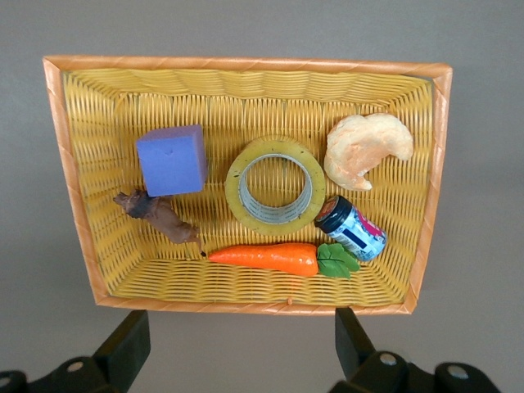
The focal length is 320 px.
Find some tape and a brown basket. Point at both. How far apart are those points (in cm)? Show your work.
Tape: pixel (266, 220), depth ≈ 37.1 cm
Brown basket: pixel (108, 100), depth ≈ 35.4 cm
Gap across the image ≈ 22.4 cm
Depth gap = 37.1 - 35.4 = 1.7 cm
Straight-line distance = sqrt(gap across the image^2 + depth gap^2) = sqrt(22.4^2 + 1.7^2) = 22.5 cm
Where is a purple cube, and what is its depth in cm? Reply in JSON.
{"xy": [172, 155], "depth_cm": 32.7}
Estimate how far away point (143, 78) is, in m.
0.319
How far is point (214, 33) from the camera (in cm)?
35.2
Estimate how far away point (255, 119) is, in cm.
37.6
